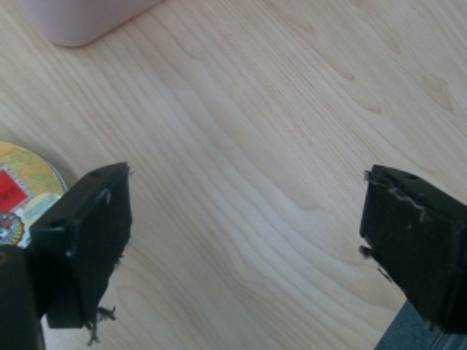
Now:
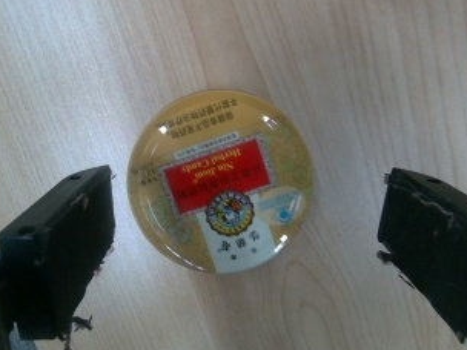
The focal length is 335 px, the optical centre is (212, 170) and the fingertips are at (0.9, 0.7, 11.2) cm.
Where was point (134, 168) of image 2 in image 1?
out of view
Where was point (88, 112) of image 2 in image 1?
out of view
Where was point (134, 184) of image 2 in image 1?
out of view
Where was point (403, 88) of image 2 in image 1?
[122, 106]
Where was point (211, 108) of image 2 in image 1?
out of view
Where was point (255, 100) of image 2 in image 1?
out of view
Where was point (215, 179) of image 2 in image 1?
out of view
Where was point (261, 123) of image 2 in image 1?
[3, 157]
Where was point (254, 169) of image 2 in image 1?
[10, 191]
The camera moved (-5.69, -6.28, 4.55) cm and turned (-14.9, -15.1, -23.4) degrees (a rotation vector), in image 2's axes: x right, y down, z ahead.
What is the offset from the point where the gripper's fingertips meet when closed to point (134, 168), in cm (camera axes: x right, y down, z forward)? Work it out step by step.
Match in image 1: out of view, so can't triangulate
Depth by eye ~ 12.5 cm
Right of the camera = (x - centre x) * depth / focal length = (134 - 212) * 12.5 / 335 = -2.9 cm
Down from the camera = (y - centre y) * depth / focal length = (168 - 170) * 12.5 / 335 = -0.1 cm
Offset = (right, down, depth) - fingertips = (-2.9, -0.1, 12.5) - (0.9, 0.7, 11.2) = (-3.8, -0.8, 1.3) cm
If I closed now, would that point be between the fingertips? maybe
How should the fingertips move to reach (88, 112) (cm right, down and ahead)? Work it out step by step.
Match in image 1: out of view, so can't triangulate
Depth by eye ~ 14.4 cm
Right of the camera = (x - centre x) * depth / focal length = (88 - 212) * 14.4 / 335 = -5.3 cm
Down from the camera = (y - centre y) * depth / focal length = (112 - 170) * 14.4 / 335 = -2.5 cm
Offset = (right, down, depth) - fingertips = (-5.3, -2.5, 14.4) - (0.9, 0.7, 11.2) = (-6.2, -3.2, 3.2) cm
If I closed now, would that point be between the fingertips? no
